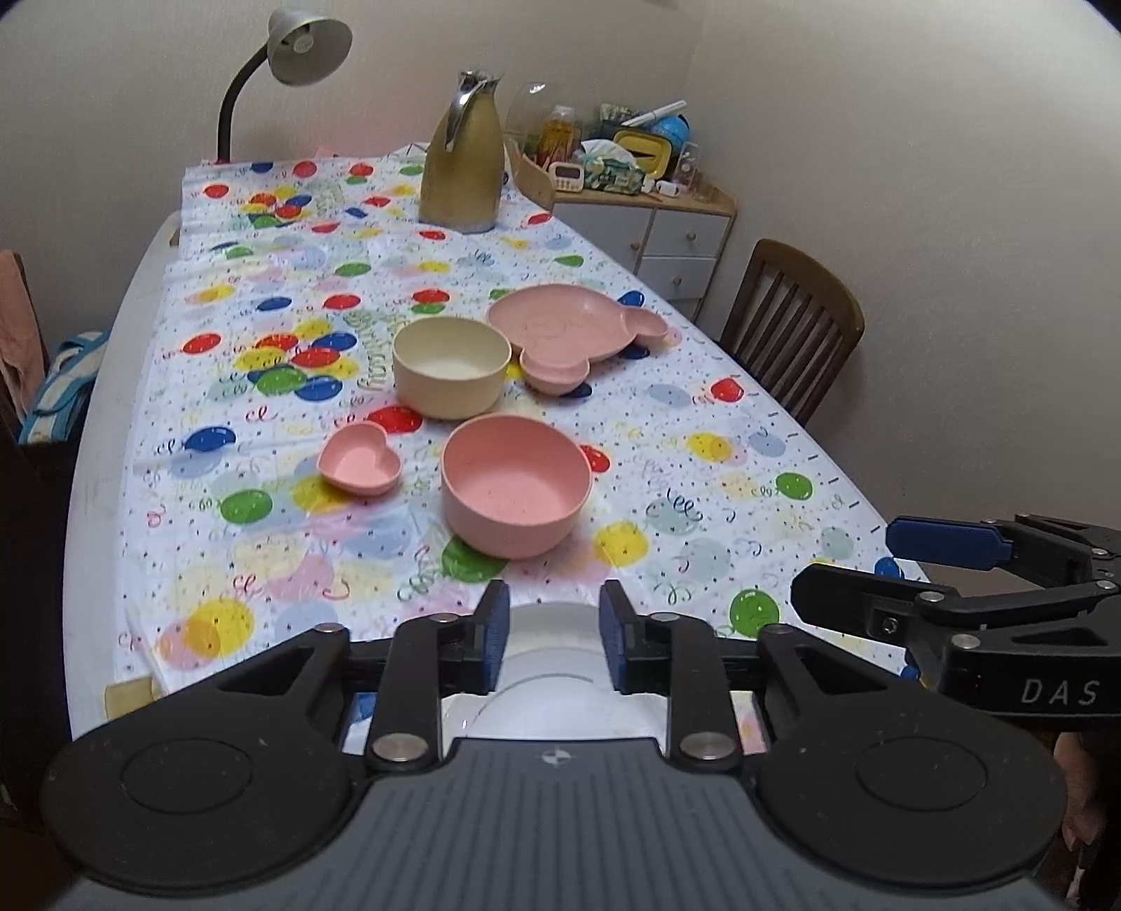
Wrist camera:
Find the true width of the pink bowl. I need it in mm. The width across the pink bowl works out to 112 millimeters.
what depth is the pink bowl at
I need it in mm. The z-distance from the camera to the pink bowl is 428 millimeters.
